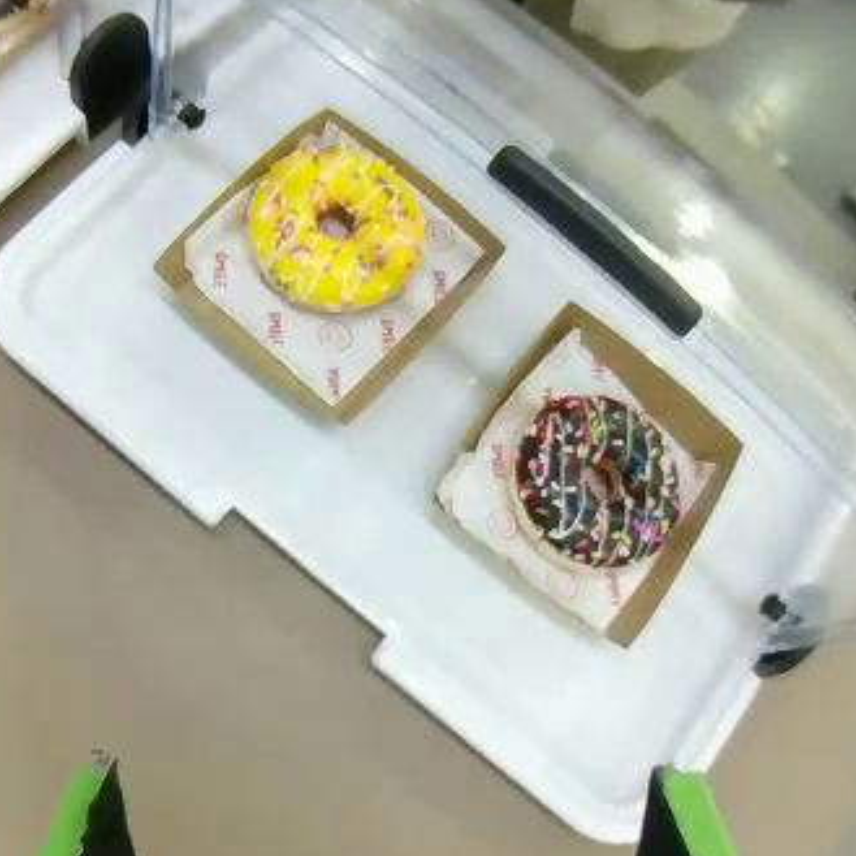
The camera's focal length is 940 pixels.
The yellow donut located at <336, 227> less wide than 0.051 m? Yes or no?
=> No.
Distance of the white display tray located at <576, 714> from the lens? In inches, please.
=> 19.0 in.
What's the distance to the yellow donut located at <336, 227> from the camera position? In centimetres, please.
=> 48.8 cm.
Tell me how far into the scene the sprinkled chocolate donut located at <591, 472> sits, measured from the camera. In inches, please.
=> 18.7 in.
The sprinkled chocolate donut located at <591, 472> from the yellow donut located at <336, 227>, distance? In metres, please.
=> 0.187 m.
